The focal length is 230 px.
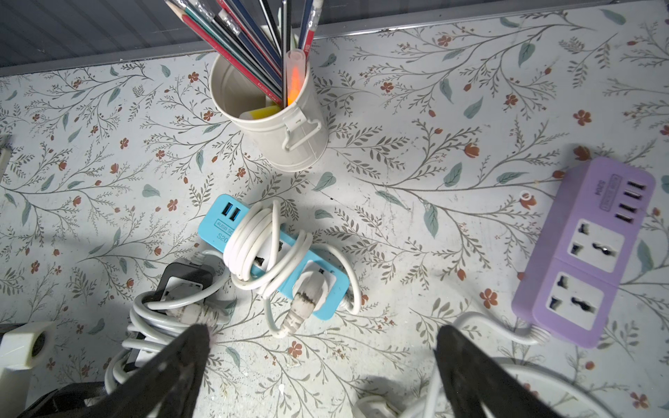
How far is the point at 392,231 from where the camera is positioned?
266mm

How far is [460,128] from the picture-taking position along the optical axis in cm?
27.5

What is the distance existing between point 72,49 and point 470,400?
727 mm

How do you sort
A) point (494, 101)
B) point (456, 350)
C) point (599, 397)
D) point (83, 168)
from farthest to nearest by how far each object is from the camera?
point (83, 168) > point (494, 101) > point (599, 397) > point (456, 350)

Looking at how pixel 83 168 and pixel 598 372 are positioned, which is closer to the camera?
pixel 598 372

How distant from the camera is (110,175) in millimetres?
358

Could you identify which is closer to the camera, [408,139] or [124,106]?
[408,139]

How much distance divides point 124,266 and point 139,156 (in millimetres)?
151

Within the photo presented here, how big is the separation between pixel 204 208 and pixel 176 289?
0.10m

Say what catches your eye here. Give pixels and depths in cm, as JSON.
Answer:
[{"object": "purple strip", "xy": [578, 253], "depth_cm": 20.8}, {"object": "cup", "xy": [283, 134], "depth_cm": 21.5}, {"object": "blue strip", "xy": [217, 231], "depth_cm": 23.4}]

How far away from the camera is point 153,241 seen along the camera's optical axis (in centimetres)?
32.1

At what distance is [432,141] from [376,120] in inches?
2.86

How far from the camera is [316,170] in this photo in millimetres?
298

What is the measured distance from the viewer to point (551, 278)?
0.21 meters

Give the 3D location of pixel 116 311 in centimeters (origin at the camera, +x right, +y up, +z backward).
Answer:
(-27.4, -13.2, -31.0)

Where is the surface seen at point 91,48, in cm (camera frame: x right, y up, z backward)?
(-43.6, 27.5, -43.9)

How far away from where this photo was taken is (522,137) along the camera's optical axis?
26.0 centimetres

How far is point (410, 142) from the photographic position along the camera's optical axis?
0.928 ft
